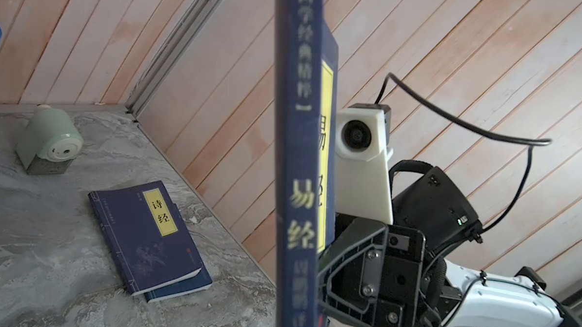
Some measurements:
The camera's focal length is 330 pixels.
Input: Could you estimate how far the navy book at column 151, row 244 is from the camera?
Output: 55.1 centimeters
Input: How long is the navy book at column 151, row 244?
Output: 18.1 centimeters
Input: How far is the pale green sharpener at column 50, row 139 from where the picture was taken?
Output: 47.7 centimeters
